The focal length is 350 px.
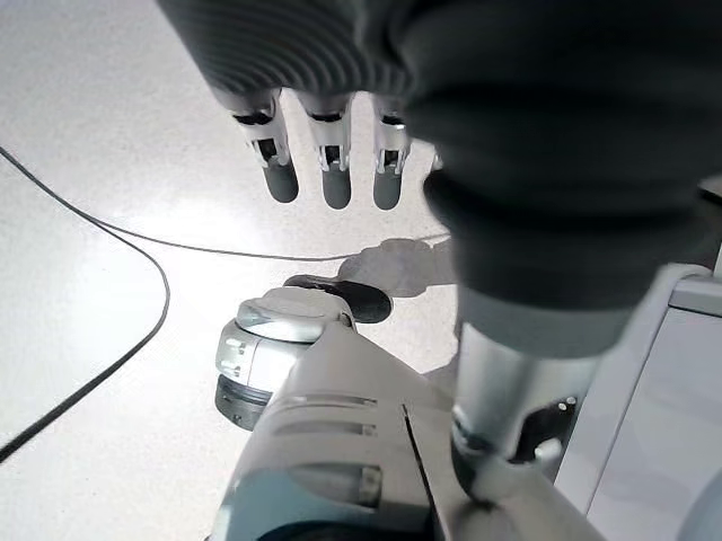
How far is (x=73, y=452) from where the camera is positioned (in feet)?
2.01

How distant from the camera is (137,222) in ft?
1.87

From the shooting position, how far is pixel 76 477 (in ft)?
2.03

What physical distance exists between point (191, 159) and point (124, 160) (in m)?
0.10

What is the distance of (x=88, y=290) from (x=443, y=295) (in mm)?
628

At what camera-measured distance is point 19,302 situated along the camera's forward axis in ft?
1.91

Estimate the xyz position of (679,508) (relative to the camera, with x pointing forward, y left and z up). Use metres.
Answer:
(0.387, -0.367, -0.235)

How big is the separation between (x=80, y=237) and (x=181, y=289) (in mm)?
178

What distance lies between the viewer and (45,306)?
22.95 inches

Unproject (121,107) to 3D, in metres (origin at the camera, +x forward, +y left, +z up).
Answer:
(0.538, 0.362, 0.300)

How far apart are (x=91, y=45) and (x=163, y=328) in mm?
447

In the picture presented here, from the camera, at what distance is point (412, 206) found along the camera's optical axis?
640 millimetres

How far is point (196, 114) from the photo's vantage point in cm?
54.3

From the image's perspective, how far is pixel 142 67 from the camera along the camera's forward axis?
532 millimetres

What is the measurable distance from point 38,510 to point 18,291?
396 mm

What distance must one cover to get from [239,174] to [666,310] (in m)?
0.66

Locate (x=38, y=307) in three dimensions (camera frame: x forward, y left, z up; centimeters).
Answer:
(58.3, 53.0, -1.1)

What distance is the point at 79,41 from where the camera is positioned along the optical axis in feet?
1.71
